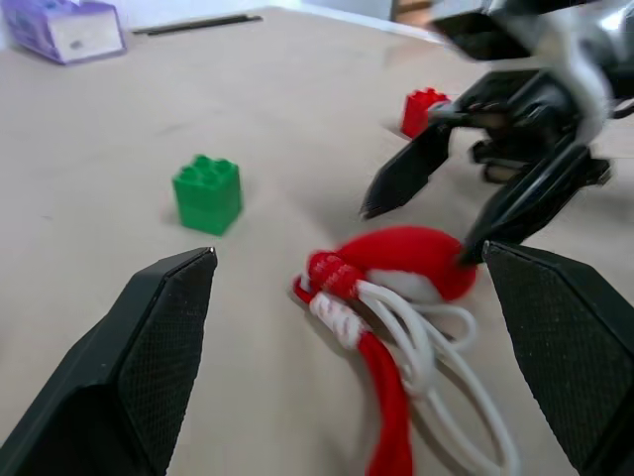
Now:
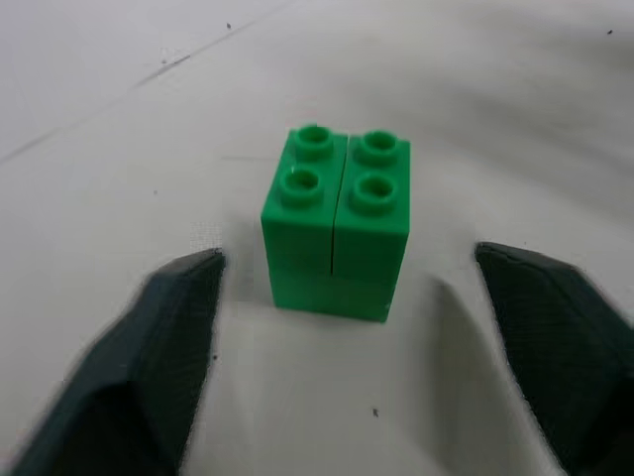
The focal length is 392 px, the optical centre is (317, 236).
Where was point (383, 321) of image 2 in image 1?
[225, 237]
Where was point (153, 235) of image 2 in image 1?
[146, 199]
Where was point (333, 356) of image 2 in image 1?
[200, 244]
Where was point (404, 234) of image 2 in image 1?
[222, 193]
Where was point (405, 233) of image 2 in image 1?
[222, 193]
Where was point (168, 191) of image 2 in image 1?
[159, 184]
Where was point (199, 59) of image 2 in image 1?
[196, 129]
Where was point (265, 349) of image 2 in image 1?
[175, 239]
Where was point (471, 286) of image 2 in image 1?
[267, 231]
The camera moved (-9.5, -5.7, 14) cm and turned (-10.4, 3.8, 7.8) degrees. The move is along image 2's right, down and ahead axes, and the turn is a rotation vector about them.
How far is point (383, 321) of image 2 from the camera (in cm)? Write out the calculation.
Match in image 1: (225, 237)
Lens distortion: small
Without the rotation = (225, 237) rotated by (10.4, -3.8, -7.8) degrees = (192, 179)
Disparity in x = 192 - 383 = -191 px
Pixels from centre = 192 - 317 = -125 px
Depth = (focal length * move right - pixels from centre * move ahead) / disparity = (392 * (-9.5) - (-125) * 14) / (-191) = (-3724 - (-1750)) / (-191) = -1974 / (-191) = 10.3 cm
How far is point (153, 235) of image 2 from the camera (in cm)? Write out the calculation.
Match in image 1: (146, 199)
Lens distortion: small
Without the rotation = (146, 199) rotated by (10.4, -3.8, -7.8) degrees = (100, 150)
Disparity in y = 150 - 235 = -85 px
Pixels from centre = 150 - 236 = -86 px
Depth = (focal length * move down - pixels from centre * move ahead) / disparity = (392 * (-5.7) - (-86) * 14) / (-85) = (-2234.4 - (-1204)) / (-85) = -1030.4 / (-85) = 12.1 cm
